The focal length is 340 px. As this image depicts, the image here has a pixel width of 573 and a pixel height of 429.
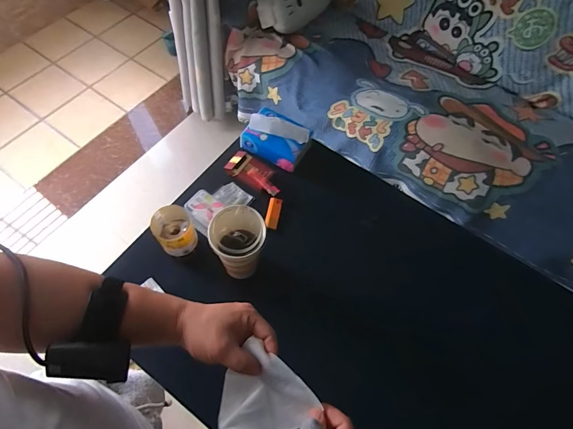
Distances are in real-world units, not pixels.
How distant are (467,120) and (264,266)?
1058mm

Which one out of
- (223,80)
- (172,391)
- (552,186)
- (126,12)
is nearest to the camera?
(172,391)

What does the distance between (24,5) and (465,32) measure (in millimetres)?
2186

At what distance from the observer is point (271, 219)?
690 mm

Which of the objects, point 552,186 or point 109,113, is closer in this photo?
point 552,186

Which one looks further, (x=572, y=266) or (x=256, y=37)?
(x=256, y=37)

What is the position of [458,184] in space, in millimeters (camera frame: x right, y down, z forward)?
(595, -103, 1190)

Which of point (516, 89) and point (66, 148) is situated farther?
point (66, 148)

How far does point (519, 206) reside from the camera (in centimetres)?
116.1

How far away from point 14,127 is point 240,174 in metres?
1.53

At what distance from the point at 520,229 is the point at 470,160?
0.30 meters

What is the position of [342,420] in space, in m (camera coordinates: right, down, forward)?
(0.056, 0.208, 0.341)

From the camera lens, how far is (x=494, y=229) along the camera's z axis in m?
1.24

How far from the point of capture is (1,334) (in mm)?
312

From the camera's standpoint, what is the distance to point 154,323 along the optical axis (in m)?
0.36

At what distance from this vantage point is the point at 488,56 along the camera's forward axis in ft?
4.48

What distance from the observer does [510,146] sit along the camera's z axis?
4.052ft

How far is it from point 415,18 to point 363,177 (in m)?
1.10

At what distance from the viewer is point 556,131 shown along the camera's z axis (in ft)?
4.26

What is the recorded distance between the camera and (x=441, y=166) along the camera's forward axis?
1198 millimetres

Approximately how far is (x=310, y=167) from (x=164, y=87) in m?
1.37

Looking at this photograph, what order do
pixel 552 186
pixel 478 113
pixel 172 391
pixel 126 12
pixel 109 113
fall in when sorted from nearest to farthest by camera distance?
pixel 172 391, pixel 552 186, pixel 478 113, pixel 109 113, pixel 126 12

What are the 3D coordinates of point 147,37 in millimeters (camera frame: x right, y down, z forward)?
(-806, -1022, 1905)
